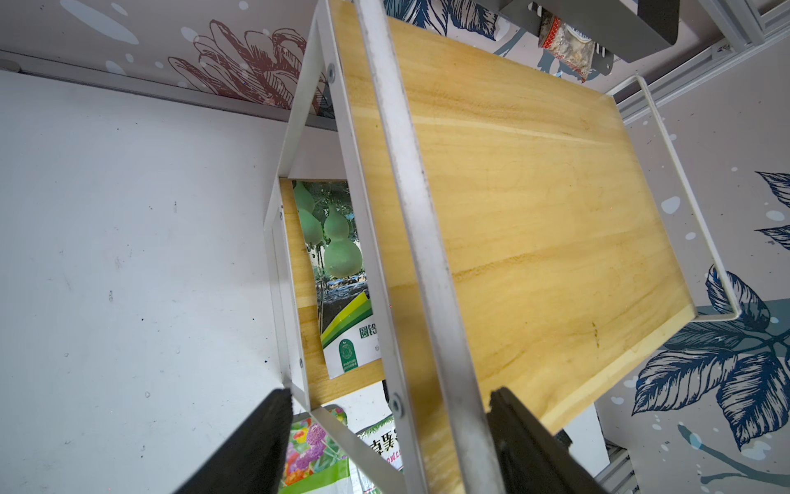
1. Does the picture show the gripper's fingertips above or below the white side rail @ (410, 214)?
below
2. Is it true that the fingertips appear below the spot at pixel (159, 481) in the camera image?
no
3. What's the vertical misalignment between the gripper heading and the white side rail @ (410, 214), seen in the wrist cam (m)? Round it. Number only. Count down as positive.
-0.06
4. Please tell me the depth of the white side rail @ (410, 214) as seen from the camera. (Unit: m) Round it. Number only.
0.08
